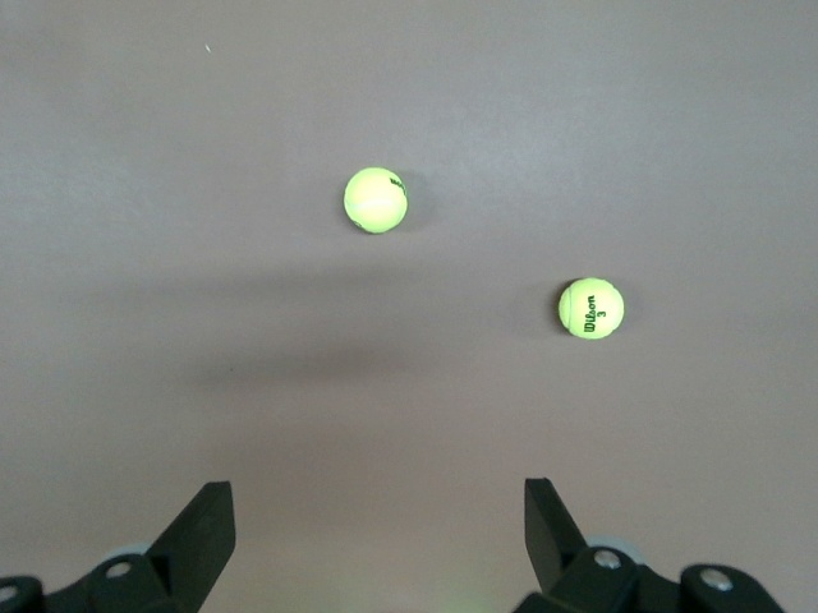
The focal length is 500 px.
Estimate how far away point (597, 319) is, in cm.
52.4
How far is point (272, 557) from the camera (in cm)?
66.7
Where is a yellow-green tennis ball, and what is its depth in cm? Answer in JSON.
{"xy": [376, 203], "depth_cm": 50.3}
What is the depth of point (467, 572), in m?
0.666
